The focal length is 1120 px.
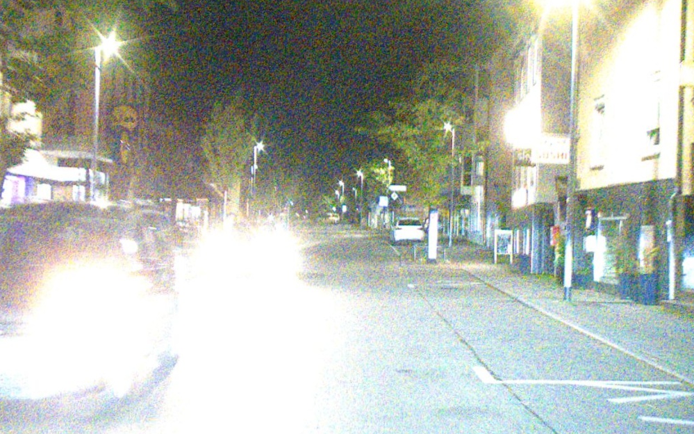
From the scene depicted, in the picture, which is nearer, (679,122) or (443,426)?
(443,426)

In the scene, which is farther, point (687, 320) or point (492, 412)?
point (687, 320)

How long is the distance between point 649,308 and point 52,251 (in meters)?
12.4

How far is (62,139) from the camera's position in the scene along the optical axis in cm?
4032

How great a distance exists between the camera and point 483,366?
12101 millimetres

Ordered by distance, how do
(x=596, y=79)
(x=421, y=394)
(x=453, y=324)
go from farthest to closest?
1. (x=596, y=79)
2. (x=453, y=324)
3. (x=421, y=394)

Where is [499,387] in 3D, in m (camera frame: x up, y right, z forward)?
(-1.53, 1.44, 10.55)

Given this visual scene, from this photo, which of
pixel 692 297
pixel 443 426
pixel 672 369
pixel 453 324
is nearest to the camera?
pixel 443 426

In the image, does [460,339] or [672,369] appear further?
[460,339]

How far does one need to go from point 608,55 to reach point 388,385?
16.3 meters

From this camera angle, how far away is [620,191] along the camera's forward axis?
23.7 meters

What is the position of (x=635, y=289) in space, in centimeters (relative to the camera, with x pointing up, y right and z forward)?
(-135, 564, 2180)

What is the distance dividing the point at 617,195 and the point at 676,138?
11.7 feet

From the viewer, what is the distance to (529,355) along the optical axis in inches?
517

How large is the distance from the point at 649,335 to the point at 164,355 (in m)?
7.41

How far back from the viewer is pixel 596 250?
25.4 metres

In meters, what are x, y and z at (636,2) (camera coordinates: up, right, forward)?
(4.22, 6.00, 23.14)

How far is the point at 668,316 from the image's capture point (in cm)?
1855

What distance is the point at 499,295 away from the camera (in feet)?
78.3

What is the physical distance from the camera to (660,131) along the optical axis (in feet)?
72.6

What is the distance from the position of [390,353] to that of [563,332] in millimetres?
3545

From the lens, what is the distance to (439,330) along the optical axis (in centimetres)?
1606

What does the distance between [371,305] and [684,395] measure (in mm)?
10850
